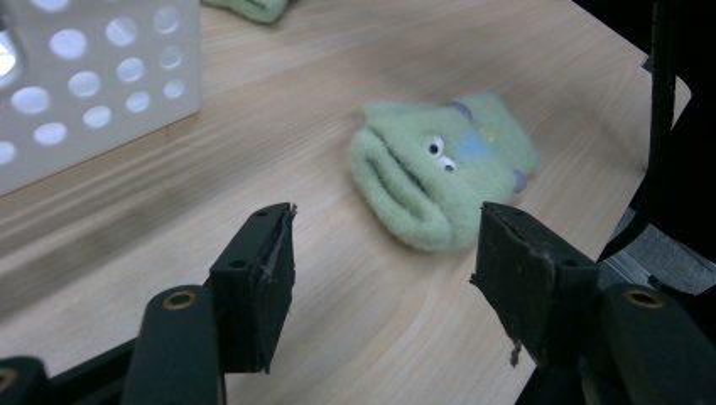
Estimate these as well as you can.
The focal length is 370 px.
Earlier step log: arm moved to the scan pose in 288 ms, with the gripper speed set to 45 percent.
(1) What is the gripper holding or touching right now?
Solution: The gripper isn't holding or touching anything.
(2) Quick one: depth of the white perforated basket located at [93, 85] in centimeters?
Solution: 11.9 cm
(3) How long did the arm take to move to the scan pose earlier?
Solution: The arm took 288 ms to move to the scan pose.
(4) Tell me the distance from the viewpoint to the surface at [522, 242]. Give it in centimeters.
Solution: 7.8 cm
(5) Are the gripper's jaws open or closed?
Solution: They are open.
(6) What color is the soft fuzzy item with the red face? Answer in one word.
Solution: Green
